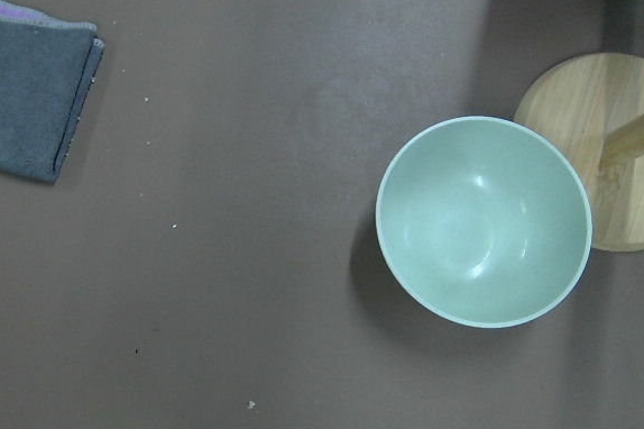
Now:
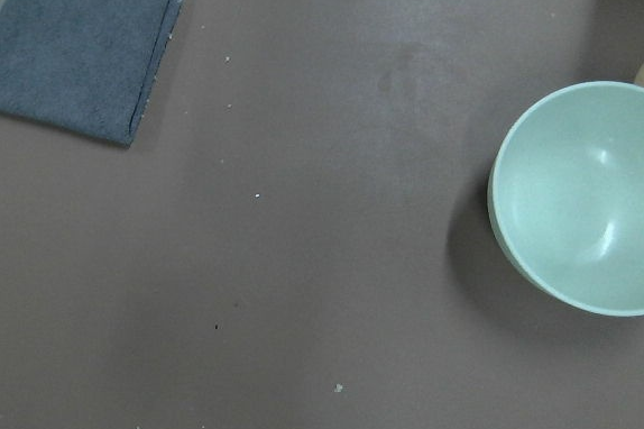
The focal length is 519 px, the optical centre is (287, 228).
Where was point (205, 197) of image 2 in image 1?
[126, 228]
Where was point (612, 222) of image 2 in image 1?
[495, 242]
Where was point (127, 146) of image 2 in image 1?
[52, 183]
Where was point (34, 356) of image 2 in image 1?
out of view
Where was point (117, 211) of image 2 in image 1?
[42, 244]
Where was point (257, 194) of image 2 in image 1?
[174, 225]
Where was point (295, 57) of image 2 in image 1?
[209, 97]
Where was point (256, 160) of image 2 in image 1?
[173, 192]
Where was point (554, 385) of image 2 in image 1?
[450, 394]
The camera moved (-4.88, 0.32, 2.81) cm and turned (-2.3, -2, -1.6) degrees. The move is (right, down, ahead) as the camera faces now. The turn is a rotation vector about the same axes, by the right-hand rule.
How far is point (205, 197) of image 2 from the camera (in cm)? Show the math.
In image 1: (126, 228)
Lens distortion: small
With the camera's turn undone = (126, 228) rotated by (2.3, 2, 1.6) degrees = (146, 203)
Disparity in x = 146 − 205 = -59 px
Pixels from centre = 146 − 287 = -141 px
Depth = (focal length × move right − pixels from centre × move ahead) ÷ disparity = (519 × (-4.88) − (-141) × 2.81) ÷ (-59) = (-2532.72 − (-396.21)) ÷ (-59) = -2136.51 ÷ (-59) = 36.2 cm
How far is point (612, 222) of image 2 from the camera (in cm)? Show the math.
In image 1: (495, 242)
Lens distortion: small
With the camera's turn undone = (495, 242) rotated by (2.3, 2, 1.6) degrees = (516, 227)
Disparity in x = 516 − 612 = -96 px
Pixels from centre = 516 − 287 = 229 px
Depth = (focal length × move right − pixels from centre × move ahead) ÷ disparity = (519 × (-4.88) − 229 × 2.81) ÷ (-96) = (-2532.72 − 643.49) ÷ (-96) = -3176.21 ÷ (-96) = 33.1 cm
